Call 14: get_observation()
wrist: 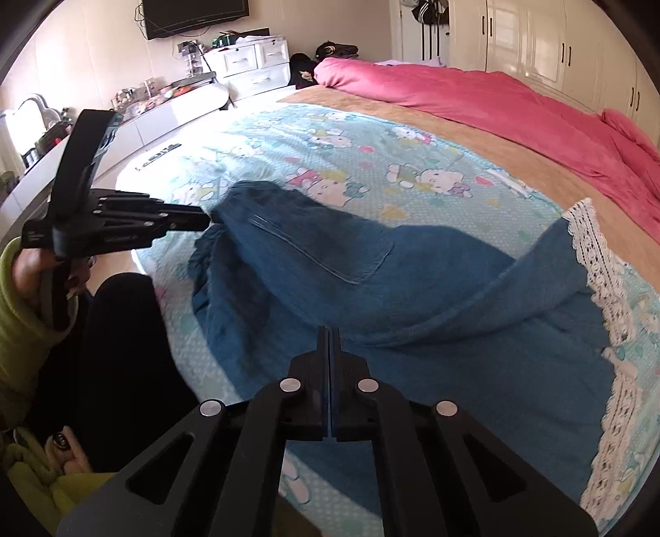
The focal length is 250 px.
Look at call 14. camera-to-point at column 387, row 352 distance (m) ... 0.17
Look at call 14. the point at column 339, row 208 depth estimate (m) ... 0.31
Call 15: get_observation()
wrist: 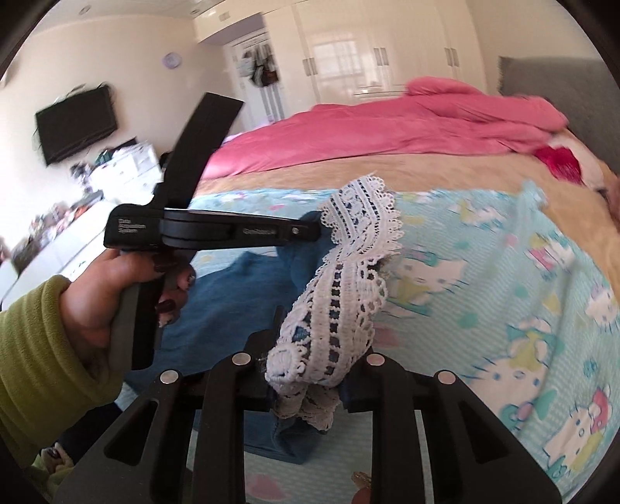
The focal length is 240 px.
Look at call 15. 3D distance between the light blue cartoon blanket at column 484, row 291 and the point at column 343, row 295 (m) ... 0.22
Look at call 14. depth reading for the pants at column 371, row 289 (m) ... 0.19
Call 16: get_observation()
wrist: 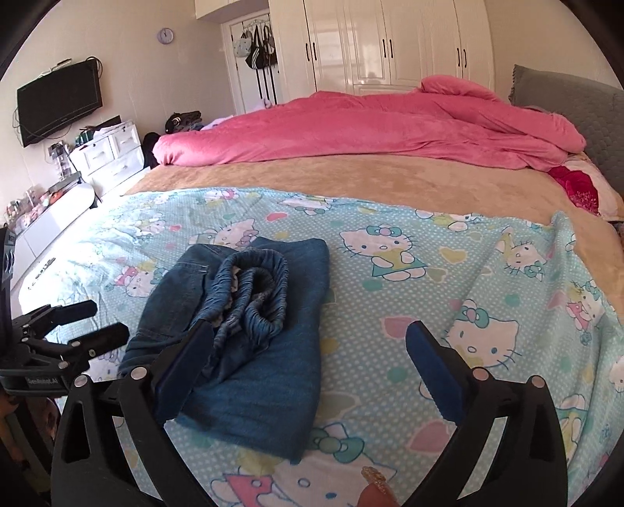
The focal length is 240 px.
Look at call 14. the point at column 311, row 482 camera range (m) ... 0.13
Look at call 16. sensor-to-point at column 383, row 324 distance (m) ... 0.21
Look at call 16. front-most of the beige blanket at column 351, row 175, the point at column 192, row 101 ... beige blanket at column 351, row 175
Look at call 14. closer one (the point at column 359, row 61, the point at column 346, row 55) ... point at column 359, row 61
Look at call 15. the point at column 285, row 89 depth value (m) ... 2.28
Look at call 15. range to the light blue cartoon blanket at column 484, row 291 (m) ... 0.20
